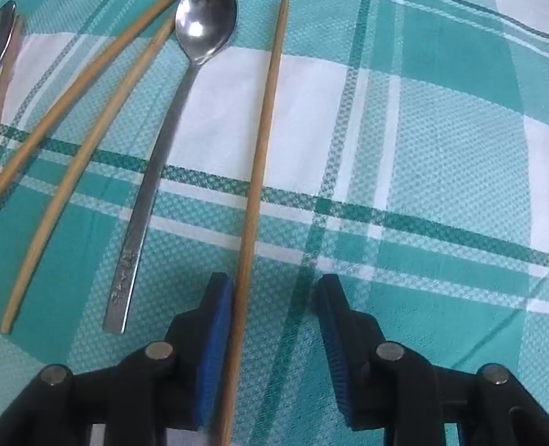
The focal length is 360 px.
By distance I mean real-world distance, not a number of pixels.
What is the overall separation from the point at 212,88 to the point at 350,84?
6.6 centimetres

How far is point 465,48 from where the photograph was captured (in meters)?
0.17

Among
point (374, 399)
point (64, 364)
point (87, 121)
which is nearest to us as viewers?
point (374, 399)

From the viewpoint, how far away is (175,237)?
5.31 inches

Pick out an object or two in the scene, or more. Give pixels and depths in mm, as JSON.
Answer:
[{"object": "chopstick", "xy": [259, 158], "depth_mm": 144}, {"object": "table", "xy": [452, 136], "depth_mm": 148}]

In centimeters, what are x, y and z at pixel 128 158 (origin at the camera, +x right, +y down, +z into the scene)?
(-6.5, -2.8, 14.7)

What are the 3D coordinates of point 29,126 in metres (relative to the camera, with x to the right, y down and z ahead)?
(-0.133, -0.049, 0.155)

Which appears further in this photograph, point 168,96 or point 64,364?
point 168,96

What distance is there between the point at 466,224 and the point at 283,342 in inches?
3.45

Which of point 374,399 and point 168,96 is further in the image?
point 168,96

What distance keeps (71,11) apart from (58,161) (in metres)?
0.13

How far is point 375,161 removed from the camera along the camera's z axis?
144 mm

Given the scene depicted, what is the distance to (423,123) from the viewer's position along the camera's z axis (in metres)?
0.15

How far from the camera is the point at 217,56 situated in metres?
0.17

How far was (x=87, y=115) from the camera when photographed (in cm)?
15.6

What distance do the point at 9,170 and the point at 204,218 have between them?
0.11m

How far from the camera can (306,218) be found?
137mm

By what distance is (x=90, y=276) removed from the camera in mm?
129
